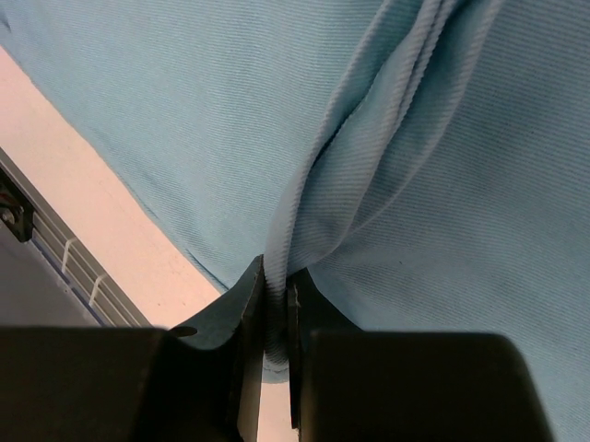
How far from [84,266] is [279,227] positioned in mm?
331

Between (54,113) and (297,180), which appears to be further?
(54,113)

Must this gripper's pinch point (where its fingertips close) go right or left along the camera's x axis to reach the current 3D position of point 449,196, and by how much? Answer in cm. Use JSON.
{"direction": "right", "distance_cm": 6.4}

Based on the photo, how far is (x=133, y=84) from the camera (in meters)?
0.215

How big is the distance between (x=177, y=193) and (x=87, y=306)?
0.268m

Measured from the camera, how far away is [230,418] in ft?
0.229

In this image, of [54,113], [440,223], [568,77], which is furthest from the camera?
[54,113]

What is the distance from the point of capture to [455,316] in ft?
0.516

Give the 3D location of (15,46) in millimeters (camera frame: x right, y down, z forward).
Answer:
(-199, -128, 255)

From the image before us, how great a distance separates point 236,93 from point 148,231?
15.3 centimetres

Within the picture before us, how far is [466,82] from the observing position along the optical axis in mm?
113

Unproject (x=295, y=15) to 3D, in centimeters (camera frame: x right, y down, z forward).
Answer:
(0.0, -8.4, 14.2)

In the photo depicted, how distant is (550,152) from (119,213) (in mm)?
289

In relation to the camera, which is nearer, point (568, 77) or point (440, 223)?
point (568, 77)

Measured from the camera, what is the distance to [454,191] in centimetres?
13.4

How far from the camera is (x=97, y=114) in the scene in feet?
0.797

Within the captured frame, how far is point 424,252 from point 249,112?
0.340ft

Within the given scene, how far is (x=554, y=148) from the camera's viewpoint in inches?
4.59

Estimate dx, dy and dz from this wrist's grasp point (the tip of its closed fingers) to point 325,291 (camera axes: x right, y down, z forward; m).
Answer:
(0.020, 0.013, 0.016)

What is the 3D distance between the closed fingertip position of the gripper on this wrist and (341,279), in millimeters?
31

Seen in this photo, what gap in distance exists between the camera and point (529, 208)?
12.8 centimetres

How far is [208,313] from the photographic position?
8.8 cm

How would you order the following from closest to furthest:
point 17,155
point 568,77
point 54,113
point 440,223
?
1. point 568,77
2. point 440,223
3. point 54,113
4. point 17,155

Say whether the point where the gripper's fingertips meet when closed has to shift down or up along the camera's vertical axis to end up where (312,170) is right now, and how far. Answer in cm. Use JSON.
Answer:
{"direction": "up", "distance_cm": 3.7}

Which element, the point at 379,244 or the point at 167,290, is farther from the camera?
the point at 167,290

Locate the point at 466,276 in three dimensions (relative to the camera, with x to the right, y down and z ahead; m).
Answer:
(0.071, 0.021, 0.148)

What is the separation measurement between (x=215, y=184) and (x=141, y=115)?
2.70 inches
